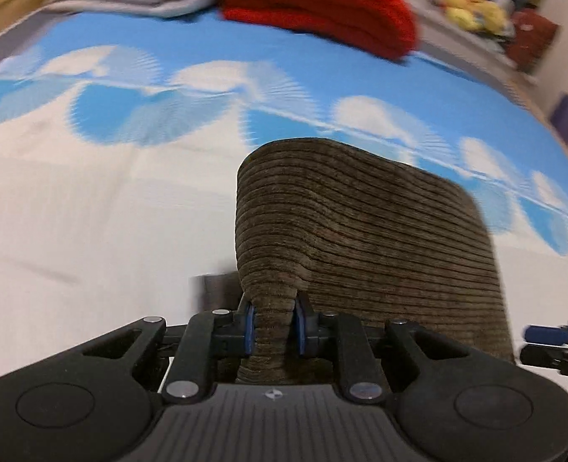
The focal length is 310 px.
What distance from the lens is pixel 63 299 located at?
235mm

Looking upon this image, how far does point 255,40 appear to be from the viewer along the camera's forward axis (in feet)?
2.061

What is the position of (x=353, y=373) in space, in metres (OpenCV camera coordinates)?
(0.016, 0.032, 0.064)

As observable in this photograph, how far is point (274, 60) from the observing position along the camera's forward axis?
0.587 metres

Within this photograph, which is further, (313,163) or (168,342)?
(313,163)

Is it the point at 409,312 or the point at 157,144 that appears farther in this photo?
the point at 157,144

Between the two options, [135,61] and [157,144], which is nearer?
[157,144]

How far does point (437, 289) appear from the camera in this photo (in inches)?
6.51

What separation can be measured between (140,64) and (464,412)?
24.71 inches

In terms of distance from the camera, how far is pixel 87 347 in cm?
6.8

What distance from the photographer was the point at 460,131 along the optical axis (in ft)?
2.105

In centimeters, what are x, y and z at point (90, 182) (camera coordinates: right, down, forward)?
(-22.6, -5.5, 31.0)

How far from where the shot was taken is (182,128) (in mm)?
396

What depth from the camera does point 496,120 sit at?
79.0cm

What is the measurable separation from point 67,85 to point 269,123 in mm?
369

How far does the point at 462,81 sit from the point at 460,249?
1.062 metres

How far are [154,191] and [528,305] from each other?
0.580 meters
